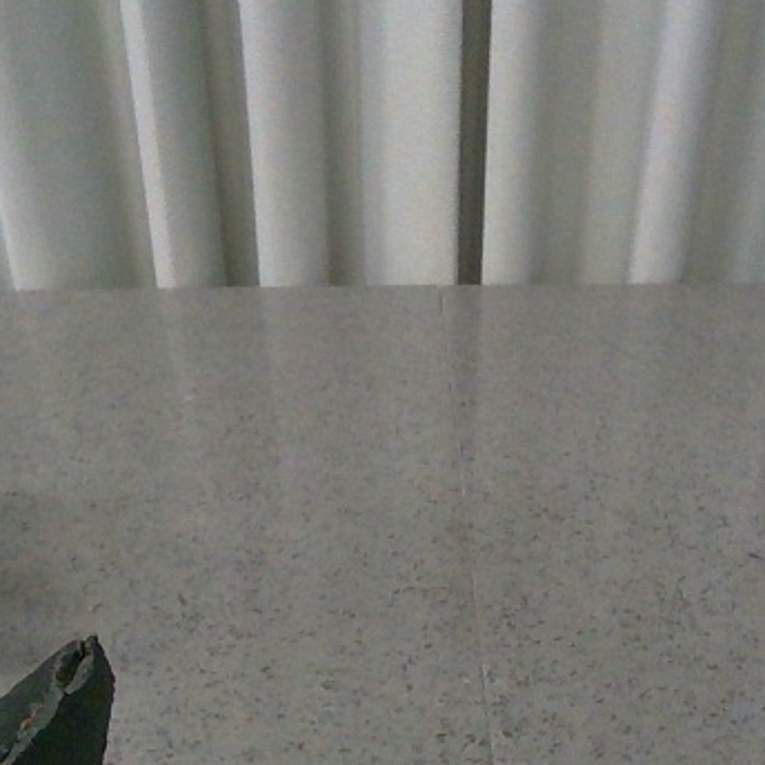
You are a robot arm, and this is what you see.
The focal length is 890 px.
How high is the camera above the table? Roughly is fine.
The camera is at 0.23 m.
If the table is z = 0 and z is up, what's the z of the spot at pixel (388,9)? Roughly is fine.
Its height is 0.19 m.
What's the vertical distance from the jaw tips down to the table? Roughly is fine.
The tips are 0.16 m up.
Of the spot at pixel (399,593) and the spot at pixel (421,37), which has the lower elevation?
It's the spot at pixel (399,593).
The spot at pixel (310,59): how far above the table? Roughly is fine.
Its height is 0.16 m.
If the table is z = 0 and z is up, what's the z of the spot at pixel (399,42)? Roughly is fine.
It's 0.17 m up.
